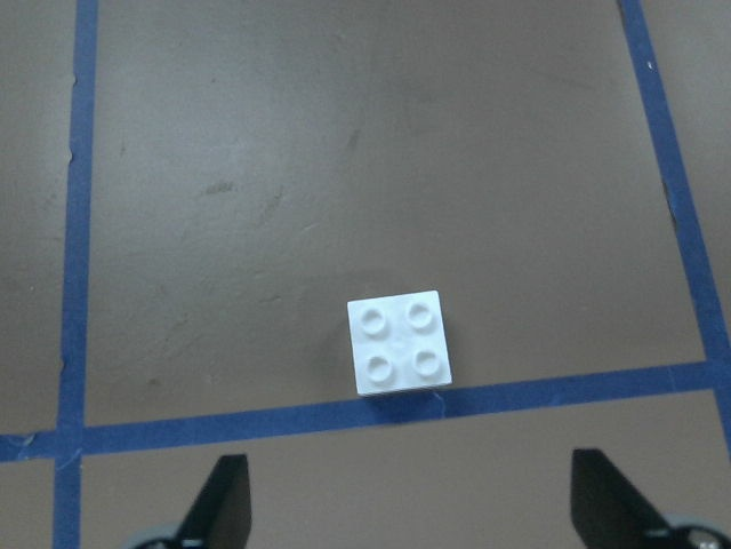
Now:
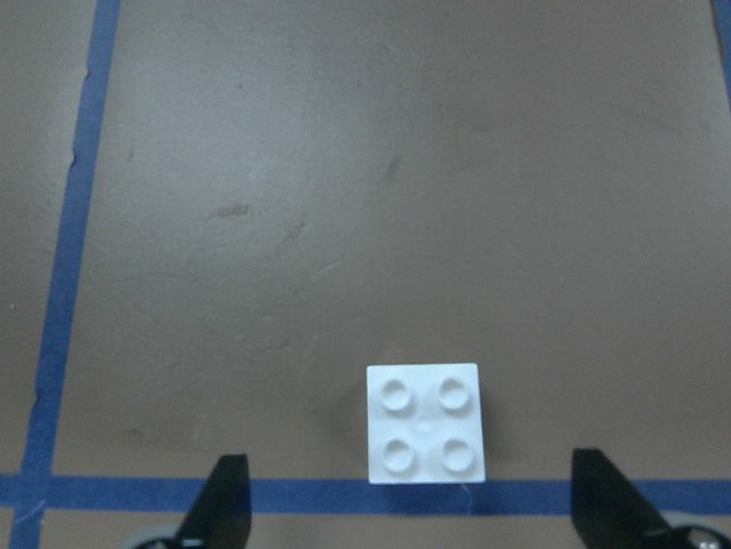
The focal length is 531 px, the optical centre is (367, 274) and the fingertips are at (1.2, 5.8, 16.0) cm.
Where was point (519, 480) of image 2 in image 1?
[482, 386]
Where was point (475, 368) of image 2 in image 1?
[437, 294]
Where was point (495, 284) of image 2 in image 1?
[448, 228]
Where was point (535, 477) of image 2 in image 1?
[494, 381]
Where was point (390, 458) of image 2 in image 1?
[373, 372]
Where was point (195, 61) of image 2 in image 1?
[171, 61]
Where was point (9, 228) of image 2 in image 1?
[21, 221]
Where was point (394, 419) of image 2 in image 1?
[374, 341]
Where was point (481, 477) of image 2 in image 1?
[448, 379]
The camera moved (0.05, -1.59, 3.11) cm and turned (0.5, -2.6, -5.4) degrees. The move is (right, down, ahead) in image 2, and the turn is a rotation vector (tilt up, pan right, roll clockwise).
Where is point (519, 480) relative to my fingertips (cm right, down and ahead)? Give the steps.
In image 1: (482, 386)
Lens distortion: small
Without the rotation = (482, 386) rotated by (-0.5, 2.6, 5.4) degrees = (496, 404)
Disparity in y = 404 - 480 = -76 px
Pixels from centre = 404 - 274 = 130 px
Depth = (focal length * move down - pixels from centre * move ahead) / disparity = (531 * (-1.59) - 130 * 3.11) / (-76) = (-844.29 - 404.3) / (-76) = -1248.59 / (-76) = 16.4 cm
Right of the camera = (x - centre x) * depth / focal length = (519 - 367) * 16.4 / 531 = 4.7 cm
Down from the camera = (y - centre y) * depth / focal length = (480 - 274) * 16.4 / 531 = 6.4 cm
From the fingertips = (right, down, depth) - fingertips = (4.7, 6.4, 16.4) - (1.2, 5.8, 16.0) = (3.5, 0.6, 0.4) cm
Would the fingertips close on that exact spot? maybe
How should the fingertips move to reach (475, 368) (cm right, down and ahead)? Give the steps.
In image 1: (437, 294)
Lens distortion: small
Without the rotation = (437, 294) rotated by (-0.5, 2.6, 5.4) degrees = (459, 306)
Disparity in y = 306 - 368 = -62 px
Pixels from centre = 306 - 274 = 32 px
Depth = (focal length * move down - pixels from centre * move ahead) / disparity = (531 * (-1.59) - 32 * 3.11) / (-62) = (-844.29 - 99.52) / (-62) = -943.81 / (-62) = 15.2 cm
Right of the camera = (x - centre x) * depth / focal length = (475 - 367) * 15.2 / 531 = 3.1 cm
Down from the camera = (y - centre y) * depth / focal length = (368 - 274) * 15.2 / 531 = 2.7 cm
From the fingertips = (right, down, depth) - fingertips = (3.1, 2.7, 15.2) - (1.2, 5.8, 16.0) = (1.9, -3.1, -0.8) cm
Would the fingertips close on that exact spot? no
